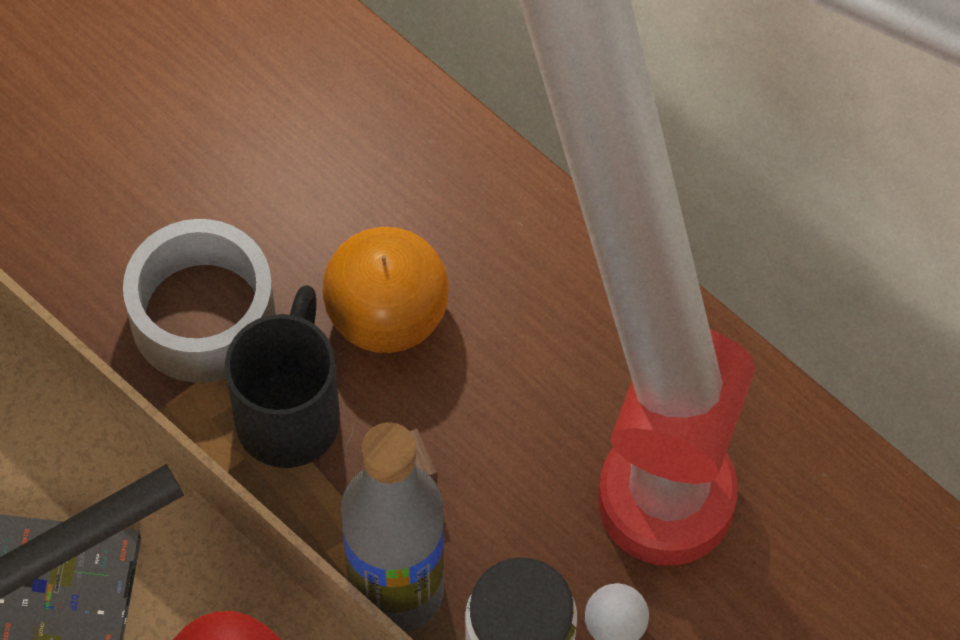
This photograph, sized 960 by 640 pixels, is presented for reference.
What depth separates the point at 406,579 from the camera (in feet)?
5.66

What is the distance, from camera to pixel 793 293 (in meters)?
2.12

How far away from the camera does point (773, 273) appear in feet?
6.97

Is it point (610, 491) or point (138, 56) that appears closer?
point (610, 491)

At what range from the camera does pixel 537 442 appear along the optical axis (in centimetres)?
186.9

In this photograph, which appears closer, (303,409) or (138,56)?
(303,409)

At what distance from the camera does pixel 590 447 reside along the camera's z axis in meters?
1.87

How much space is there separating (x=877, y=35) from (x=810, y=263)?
324 mm

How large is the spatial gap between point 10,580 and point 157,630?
14.9 cm

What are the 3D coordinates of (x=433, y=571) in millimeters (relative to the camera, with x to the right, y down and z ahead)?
(-28, 151, 1743)

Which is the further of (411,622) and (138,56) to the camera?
(138,56)

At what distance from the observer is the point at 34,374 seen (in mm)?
1883

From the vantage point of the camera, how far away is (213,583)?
1.82m

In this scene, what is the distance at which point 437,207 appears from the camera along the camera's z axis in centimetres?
194.1

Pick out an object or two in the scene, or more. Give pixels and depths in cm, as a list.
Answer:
- mug (283, 381): 187.9 cm
- ball (616, 613): 177.8 cm

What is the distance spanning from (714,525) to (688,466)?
12.6cm

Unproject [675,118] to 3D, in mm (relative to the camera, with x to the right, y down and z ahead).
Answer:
(139, -144, 2064)

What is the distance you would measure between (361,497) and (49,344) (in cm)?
29.7
